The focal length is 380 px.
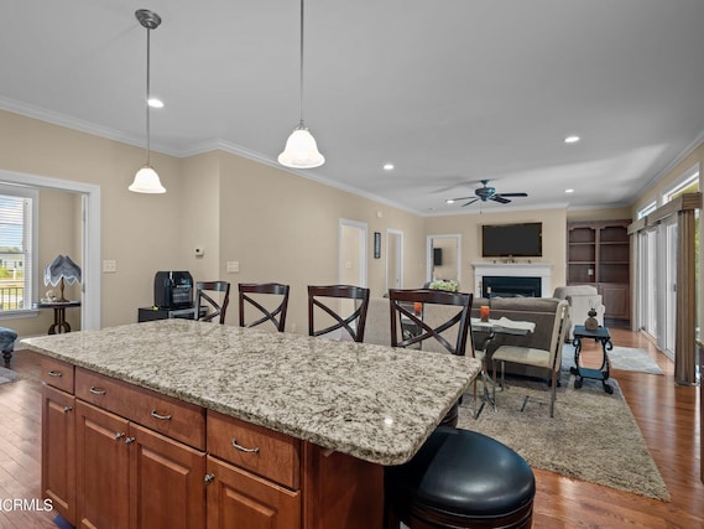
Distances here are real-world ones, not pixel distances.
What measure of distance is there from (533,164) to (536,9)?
3.43 metres

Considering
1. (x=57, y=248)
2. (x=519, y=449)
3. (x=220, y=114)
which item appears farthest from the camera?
(x=57, y=248)

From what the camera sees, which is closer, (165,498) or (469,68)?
(165,498)

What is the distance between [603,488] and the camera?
2.18 metres

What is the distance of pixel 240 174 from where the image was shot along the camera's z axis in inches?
174

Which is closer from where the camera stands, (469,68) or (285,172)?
(469,68)

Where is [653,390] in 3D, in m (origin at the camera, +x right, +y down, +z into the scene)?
(2.91, 1.22, 3.81)

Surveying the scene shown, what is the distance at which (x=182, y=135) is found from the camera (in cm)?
393

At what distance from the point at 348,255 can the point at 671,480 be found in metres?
6.33

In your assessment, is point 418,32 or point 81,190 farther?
point 81,190

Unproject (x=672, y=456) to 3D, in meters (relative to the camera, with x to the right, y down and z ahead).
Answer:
(2.05, 1.23, 2.53)

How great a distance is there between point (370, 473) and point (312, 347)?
678mm

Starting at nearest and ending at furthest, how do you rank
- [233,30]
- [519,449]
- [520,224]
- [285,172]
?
[233,30] → [519,449] → [285,172] → [520,224]

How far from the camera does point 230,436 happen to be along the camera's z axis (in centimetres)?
105

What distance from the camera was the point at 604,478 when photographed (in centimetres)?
226

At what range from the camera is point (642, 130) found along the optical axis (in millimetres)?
3863

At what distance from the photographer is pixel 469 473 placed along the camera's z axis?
41.0 inches

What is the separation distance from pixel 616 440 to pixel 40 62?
4720 mm

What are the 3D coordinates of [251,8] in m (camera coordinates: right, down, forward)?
(-0.53, -1.36, 2.00)

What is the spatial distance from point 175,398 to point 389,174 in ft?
16.2

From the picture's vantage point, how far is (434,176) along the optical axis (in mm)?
5830

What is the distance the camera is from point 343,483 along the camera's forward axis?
3.36 ft

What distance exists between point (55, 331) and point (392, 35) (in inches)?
260
